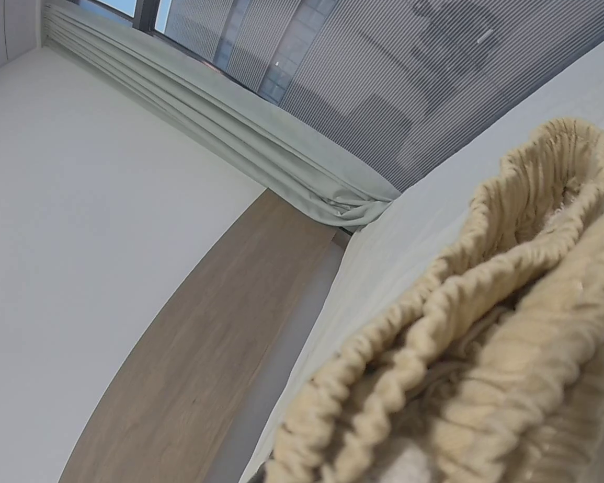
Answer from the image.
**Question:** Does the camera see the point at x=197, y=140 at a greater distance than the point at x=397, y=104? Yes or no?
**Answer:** Yes.

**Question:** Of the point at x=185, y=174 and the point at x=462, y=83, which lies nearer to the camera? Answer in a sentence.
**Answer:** Checking the point at x=185, y=174 against the point at x=462, y=83, the one with less depth is the point at x=462, y=83.

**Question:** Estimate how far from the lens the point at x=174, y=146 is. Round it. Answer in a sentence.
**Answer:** The depth at the point at x=174, y=146 is 1.3 m.

